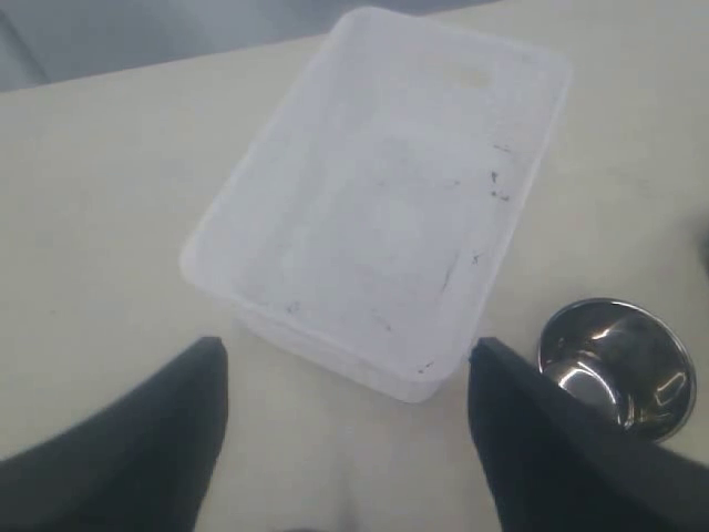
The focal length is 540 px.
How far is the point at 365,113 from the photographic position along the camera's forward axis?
439mm

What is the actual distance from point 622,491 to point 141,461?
0.059m

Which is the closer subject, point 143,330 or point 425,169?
point 143,330

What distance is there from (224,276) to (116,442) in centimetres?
25.5

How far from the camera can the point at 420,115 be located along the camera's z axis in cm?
43.5

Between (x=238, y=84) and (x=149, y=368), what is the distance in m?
0.267

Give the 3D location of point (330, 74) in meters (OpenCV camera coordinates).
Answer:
(-0.015, -0.117, 0.385)

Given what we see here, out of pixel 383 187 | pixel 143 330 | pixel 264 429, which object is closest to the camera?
pixel 264 429

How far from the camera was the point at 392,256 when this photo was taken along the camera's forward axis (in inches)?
15.02

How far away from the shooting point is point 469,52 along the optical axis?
0.377 metres

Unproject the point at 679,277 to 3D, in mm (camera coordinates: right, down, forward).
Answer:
(213, 23, 358)

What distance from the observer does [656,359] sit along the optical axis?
0.844ft

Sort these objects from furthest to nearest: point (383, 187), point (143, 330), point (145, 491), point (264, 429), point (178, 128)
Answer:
point (178, 128) > point (383, 187) > point (143, 330) > point (264, 429) > point (145, 491)

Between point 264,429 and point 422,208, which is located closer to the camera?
point 264,429

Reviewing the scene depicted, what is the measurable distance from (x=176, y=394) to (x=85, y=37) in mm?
810

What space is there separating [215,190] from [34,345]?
0.163m

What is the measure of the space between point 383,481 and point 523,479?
0.235 metres

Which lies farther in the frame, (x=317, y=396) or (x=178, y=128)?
(x=178, y=128)

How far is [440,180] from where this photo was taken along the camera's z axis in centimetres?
41.4

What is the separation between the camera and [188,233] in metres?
0.408

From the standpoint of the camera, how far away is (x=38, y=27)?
2.436 ft

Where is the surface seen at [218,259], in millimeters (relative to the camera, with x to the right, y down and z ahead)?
(-74, 10, 304)

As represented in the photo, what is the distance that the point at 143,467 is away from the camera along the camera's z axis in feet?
0.243
